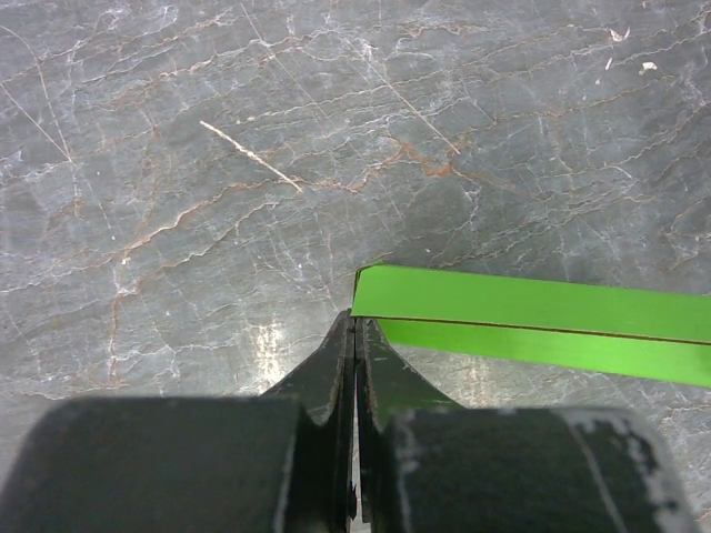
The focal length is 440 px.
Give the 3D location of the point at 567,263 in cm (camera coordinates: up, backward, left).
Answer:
(0.2, -23.4, -11.0)

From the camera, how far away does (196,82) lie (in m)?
0.24

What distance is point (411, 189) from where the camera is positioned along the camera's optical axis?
9.35 inches

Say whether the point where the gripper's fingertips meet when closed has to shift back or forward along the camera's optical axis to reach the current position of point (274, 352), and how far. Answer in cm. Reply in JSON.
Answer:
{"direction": "forward", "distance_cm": 7.9}

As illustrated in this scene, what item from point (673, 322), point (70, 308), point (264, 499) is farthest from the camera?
point (70, 308)

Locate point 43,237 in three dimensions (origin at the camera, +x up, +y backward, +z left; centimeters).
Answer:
(1.6, -23.3, 17.2)

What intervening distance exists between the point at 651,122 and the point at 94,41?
1.044 ft

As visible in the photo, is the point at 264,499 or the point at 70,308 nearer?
the point at 264,499

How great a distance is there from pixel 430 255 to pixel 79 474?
212 millimetres

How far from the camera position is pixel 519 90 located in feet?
0.80

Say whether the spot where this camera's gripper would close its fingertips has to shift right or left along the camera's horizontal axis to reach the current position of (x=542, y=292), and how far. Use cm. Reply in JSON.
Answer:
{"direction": "right", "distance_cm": 5.9}

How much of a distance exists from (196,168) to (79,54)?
3.77 inches

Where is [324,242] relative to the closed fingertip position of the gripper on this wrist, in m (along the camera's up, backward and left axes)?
(0.033, -0.085, 0.018)

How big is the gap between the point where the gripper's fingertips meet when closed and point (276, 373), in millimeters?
95

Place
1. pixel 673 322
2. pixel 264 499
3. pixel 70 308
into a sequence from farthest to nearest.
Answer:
pixel 70 308 > pixel 673 322 > pixel 264 499

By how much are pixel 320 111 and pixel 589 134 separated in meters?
0.15

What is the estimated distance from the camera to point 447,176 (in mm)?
239

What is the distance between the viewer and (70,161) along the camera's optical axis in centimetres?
23.8

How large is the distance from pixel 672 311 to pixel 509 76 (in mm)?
166

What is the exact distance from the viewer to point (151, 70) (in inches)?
9.58

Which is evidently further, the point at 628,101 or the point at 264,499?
the point at 628,101

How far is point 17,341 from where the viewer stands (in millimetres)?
227

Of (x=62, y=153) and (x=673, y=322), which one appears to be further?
(x=62, y=153)

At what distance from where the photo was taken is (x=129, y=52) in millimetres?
244

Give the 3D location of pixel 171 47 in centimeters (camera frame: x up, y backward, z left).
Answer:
(12.5, -24.5, 10.8)

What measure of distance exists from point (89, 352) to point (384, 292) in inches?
7.02

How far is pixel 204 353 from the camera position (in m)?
0.23
